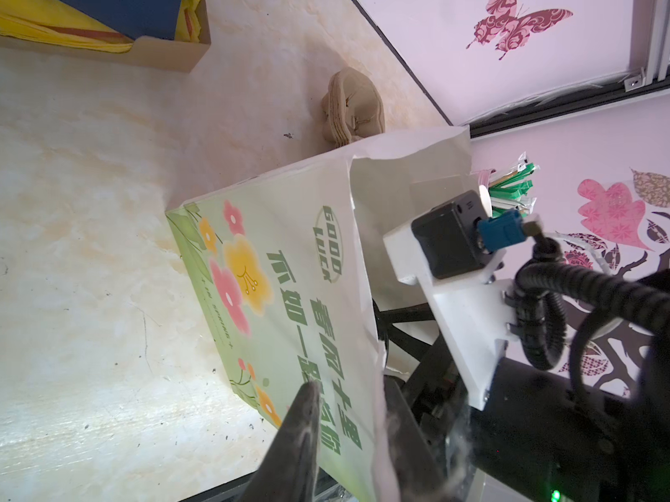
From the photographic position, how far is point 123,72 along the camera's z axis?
0.867 ft

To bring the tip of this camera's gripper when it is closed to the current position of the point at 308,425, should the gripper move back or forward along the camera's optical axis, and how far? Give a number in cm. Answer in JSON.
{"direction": "back", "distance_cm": 2.0}

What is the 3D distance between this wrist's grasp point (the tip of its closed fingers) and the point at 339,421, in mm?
69

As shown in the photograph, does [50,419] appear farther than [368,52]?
No

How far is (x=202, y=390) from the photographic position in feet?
1.046

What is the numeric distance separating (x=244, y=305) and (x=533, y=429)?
7.42 inches

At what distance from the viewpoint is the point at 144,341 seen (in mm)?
281

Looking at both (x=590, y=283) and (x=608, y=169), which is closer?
(x=590, y=283)

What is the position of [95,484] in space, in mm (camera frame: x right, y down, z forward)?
(-205, 188, 260)

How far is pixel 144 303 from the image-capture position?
0.280 m

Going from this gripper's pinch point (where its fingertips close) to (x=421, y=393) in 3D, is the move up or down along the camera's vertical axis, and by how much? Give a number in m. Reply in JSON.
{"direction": "down", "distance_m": 0.019}

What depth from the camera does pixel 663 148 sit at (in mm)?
563

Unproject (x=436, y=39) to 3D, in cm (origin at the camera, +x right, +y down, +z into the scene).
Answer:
(22.6, -44.2, 60.0)

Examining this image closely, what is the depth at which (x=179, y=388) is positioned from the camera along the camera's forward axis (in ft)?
0.994

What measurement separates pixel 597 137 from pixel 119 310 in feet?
3.162

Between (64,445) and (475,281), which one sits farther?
(64,445)

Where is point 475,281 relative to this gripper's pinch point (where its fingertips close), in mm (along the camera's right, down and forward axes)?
(60, -34, 28)

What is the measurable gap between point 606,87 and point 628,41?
111mm

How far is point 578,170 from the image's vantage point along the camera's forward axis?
25.96 inches

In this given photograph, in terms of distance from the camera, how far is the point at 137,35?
24.1 centimetres

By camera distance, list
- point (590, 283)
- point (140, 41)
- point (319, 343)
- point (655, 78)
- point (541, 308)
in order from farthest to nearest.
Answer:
point (655, 78) → point (140, 41) → point (319, 343) → point (541, 308) → point (590, 283)

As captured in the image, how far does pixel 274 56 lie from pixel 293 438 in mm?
430

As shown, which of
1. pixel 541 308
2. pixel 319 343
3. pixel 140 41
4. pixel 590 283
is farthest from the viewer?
pixel 140 41

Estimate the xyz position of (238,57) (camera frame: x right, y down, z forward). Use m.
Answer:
(-0.119, -0.223, 0.342)

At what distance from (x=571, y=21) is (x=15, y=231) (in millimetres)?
881

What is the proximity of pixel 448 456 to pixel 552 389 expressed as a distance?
59 mm

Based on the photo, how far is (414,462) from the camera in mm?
62
